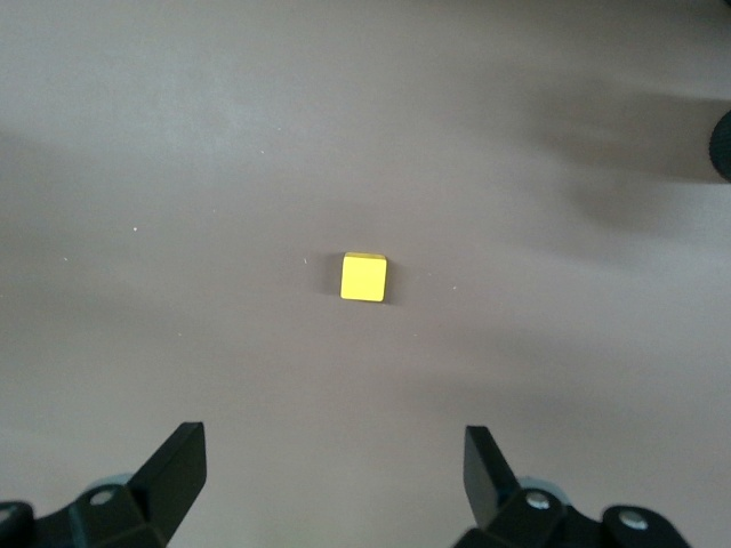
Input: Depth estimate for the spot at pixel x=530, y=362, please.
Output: Close to 575 mm.
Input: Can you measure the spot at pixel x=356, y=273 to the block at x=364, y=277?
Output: That's roughly 11 mm.
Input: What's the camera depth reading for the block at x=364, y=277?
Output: 519 mm, roughly.
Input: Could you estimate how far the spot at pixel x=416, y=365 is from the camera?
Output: That's 580 mm.
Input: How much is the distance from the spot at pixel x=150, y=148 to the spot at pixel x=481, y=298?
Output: Best guess: 455 mm.
